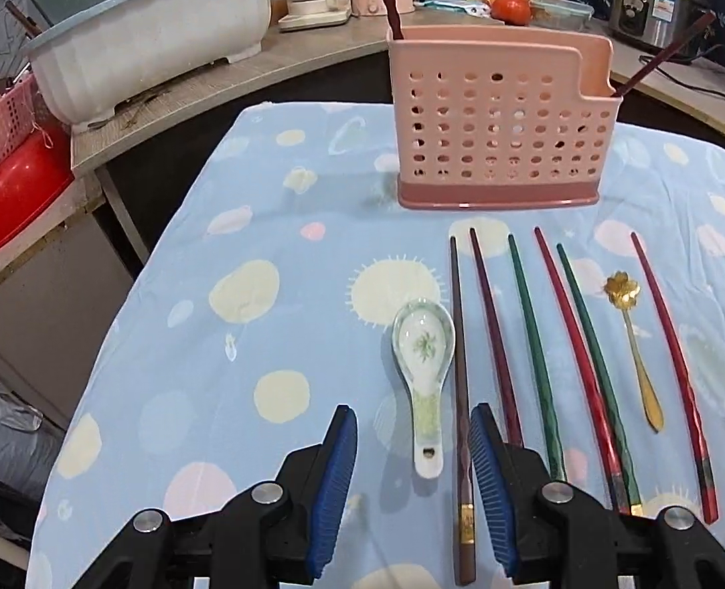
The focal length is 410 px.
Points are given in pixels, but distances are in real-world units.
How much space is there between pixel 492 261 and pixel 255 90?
40.9 cm

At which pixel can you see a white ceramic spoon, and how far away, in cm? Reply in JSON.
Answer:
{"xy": [427, 365], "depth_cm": 23.5}

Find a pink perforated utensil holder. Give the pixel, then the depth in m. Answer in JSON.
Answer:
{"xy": [503, 131], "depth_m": 0.282}

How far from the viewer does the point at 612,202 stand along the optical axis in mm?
322

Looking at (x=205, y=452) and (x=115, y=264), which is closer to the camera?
(x=205, y=452)

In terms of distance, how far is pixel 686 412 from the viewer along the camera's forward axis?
0.607ft

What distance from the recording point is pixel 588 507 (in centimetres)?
6.4

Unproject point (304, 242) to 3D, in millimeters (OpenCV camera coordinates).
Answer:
(-46, -41, 321)

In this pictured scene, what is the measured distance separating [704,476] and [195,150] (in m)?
0.653

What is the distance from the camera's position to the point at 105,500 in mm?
189

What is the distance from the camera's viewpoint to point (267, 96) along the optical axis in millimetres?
528

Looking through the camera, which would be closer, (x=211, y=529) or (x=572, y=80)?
(x=211, y=529)

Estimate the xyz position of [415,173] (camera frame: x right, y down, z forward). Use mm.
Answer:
(42, -99, 325)

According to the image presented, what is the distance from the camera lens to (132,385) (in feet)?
0.802

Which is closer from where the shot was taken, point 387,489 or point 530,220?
point 387,489

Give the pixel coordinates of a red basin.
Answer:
(14, 195)

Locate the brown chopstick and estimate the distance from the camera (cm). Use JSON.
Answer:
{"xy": [460, 402], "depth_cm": 21.8}

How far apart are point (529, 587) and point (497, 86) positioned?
30.7 centimetres

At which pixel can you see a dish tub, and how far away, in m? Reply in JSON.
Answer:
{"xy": [144, 27], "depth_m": 0.427}

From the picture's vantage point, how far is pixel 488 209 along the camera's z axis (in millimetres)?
330

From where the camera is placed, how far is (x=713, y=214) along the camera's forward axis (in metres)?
0.298

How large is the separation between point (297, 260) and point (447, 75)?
0.174 meters

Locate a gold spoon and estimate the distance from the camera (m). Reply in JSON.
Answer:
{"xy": [636, 345], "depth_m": 0.223}
